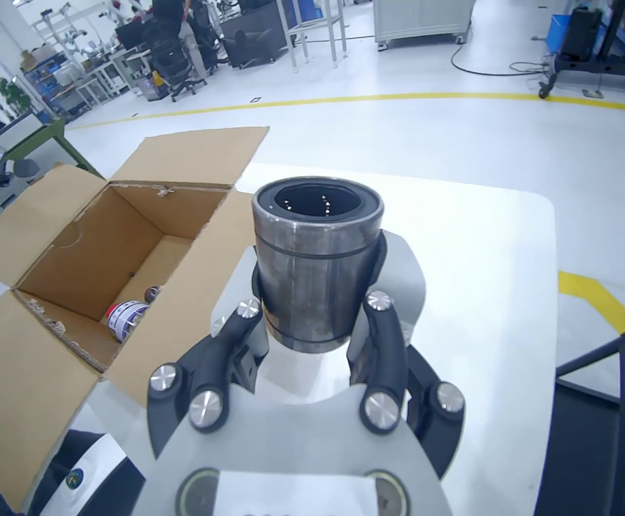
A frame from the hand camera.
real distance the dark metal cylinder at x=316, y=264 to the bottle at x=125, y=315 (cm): 38.5
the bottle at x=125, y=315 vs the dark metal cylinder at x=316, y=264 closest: dark metal cylinder
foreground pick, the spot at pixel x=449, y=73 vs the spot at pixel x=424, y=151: spot at pixel x=424, y=151
